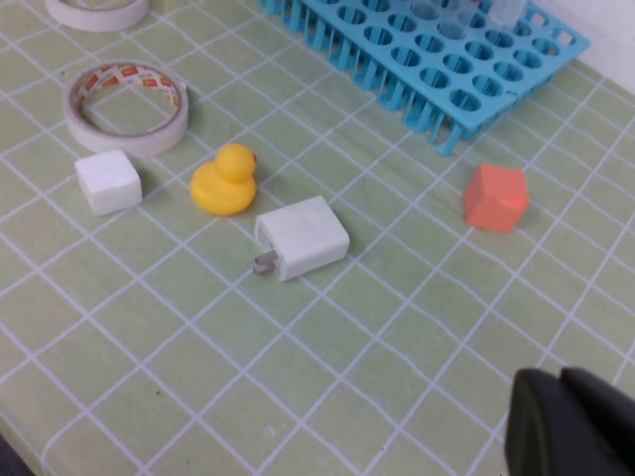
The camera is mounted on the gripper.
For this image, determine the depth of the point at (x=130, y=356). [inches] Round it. 15
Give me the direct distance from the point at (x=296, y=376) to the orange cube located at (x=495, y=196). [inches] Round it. 8
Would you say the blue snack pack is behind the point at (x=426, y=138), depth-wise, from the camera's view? no blue snack pack in this image
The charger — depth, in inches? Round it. 16
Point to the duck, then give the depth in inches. (x=225, y=180), 17 inches
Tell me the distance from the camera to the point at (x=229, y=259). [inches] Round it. 17
